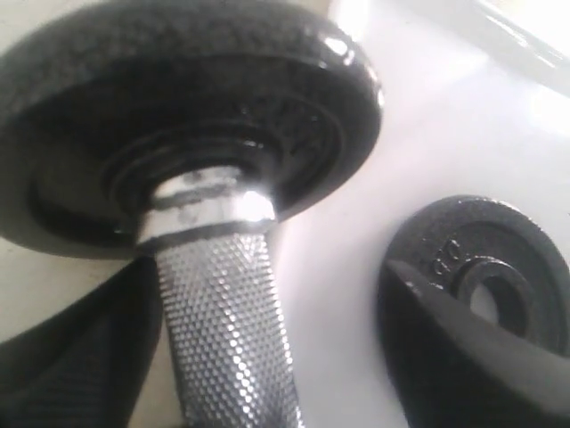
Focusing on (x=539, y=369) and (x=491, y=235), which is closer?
(x=539, y=369)

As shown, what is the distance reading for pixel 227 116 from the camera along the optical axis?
0.244 feet

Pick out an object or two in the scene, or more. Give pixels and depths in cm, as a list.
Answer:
- plate [499, 259]: 16.5 cm

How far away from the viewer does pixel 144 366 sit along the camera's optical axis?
3.78 inches

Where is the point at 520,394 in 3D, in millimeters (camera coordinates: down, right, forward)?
(26, 31, 57)

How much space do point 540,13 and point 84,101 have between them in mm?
244

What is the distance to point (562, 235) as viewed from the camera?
19.8 cm

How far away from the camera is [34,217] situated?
0.087 meters

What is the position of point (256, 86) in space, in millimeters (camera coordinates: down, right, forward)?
(-17, -4, 69)

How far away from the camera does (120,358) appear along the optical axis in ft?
0.267

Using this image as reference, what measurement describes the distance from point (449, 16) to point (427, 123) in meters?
0.060

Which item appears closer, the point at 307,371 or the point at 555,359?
the point at 555,359

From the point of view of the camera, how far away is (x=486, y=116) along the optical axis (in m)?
0.201

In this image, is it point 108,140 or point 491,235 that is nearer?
point 108,140

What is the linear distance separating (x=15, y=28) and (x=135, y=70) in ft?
0.369

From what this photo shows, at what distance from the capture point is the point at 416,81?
7.60 inches

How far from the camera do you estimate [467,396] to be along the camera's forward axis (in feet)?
0.231

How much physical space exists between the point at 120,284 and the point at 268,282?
0.033 meters
